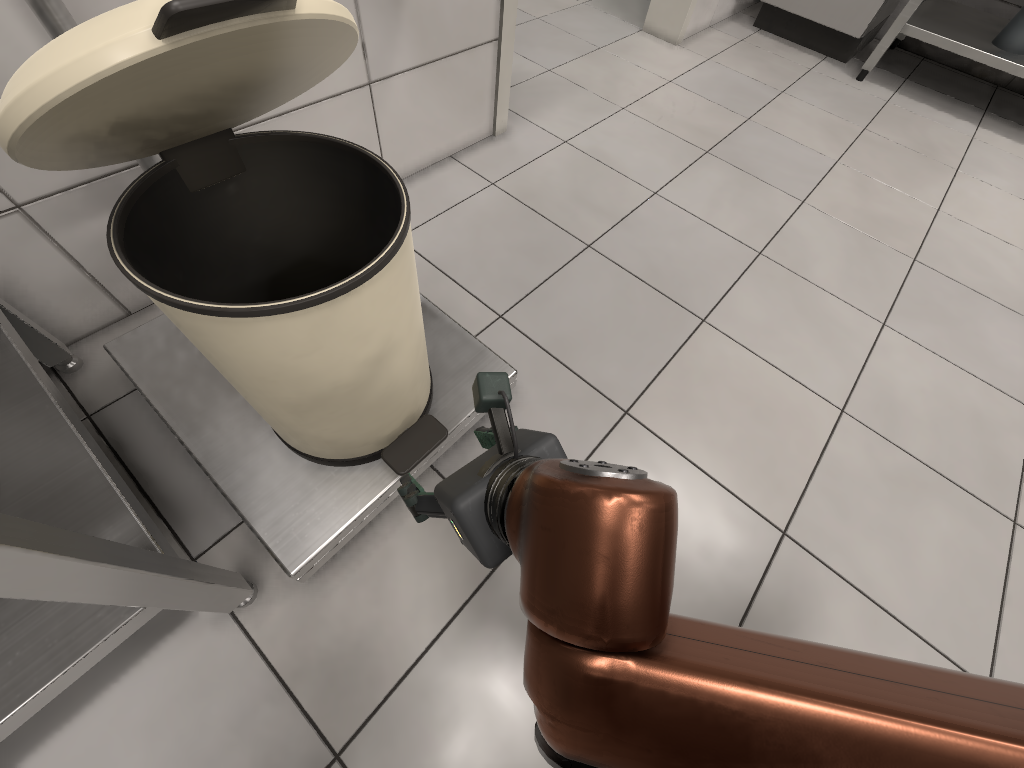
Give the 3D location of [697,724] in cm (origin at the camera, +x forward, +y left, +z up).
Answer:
(17.4, -7.9, -14.4)

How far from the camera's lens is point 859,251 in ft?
3.720

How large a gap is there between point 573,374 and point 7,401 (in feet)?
2.610

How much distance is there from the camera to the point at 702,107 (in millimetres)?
1476

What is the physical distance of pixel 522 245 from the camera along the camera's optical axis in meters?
1.006

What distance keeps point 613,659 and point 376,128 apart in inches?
43.11

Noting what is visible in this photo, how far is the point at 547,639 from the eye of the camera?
0.194 metres

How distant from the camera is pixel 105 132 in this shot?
0.276 m

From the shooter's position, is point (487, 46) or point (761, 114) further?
point (761, 114)

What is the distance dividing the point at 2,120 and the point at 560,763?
0.441 meters

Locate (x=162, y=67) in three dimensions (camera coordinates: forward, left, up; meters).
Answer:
(0.225, 0.191, 0.173)

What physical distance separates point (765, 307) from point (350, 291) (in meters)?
0.984

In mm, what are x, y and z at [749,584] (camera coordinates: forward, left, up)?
(654, -378, -320)

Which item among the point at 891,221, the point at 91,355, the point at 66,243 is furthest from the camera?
the point at 891,221

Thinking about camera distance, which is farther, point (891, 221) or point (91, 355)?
point (891, 221)

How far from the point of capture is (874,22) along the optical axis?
1720mm

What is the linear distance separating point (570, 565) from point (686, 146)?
152.0cm

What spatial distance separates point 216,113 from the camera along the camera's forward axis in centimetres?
34.5

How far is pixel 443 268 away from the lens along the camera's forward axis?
0.939m

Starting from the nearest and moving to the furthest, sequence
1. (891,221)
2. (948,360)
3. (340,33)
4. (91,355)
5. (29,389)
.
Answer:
1. (340,33)
2. (29,389)
3. (91,355)
4. (948,360)
5. (891,221)

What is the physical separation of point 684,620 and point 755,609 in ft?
1.795

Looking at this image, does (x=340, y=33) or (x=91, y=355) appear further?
(x=91, y=355)

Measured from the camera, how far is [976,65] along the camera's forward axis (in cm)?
189.0
